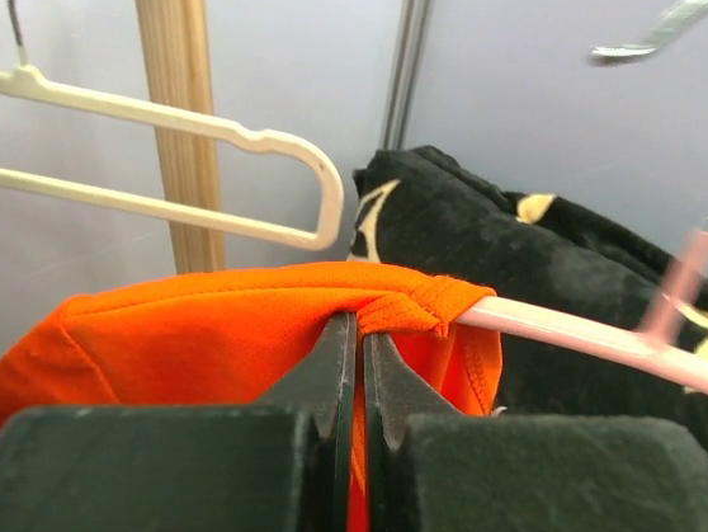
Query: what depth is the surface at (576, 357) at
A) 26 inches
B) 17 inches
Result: B
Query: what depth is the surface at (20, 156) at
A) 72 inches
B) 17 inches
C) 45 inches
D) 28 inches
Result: B
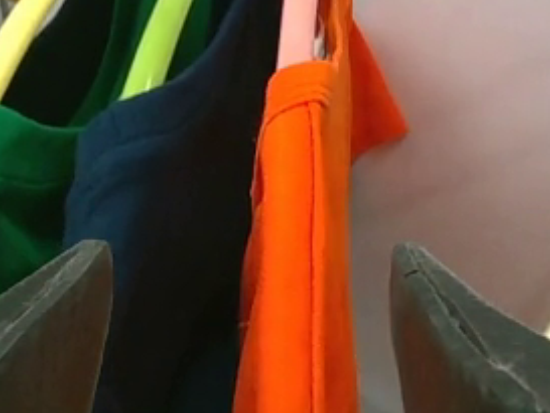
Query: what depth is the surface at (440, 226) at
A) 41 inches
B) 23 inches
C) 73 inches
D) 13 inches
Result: B
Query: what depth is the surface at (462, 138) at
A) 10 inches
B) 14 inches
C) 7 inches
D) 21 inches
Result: D
